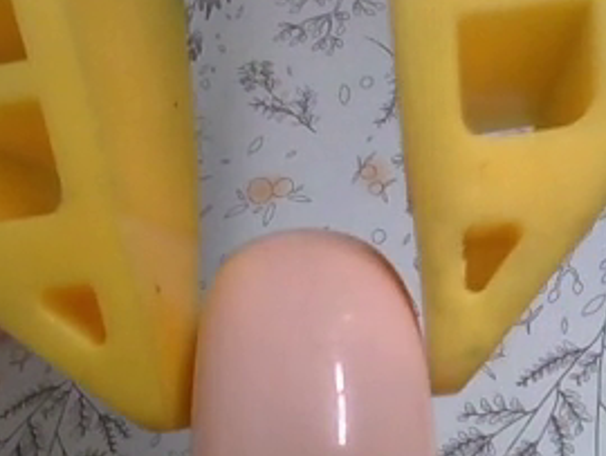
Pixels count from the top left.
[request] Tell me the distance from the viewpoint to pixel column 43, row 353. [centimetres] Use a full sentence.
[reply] The range from the camera to pixel column 43, row 353 is 7.8 cm.
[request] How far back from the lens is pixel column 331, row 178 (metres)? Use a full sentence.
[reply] In camera coordinates, pixel column 331, row 178 has a depth of 0.369 m.
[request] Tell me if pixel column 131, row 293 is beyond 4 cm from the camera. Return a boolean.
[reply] true
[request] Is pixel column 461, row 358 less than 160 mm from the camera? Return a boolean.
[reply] true
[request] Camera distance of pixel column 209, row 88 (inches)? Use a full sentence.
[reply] The distance from the camera to pixel column 209, row 88 is 16.2 in.
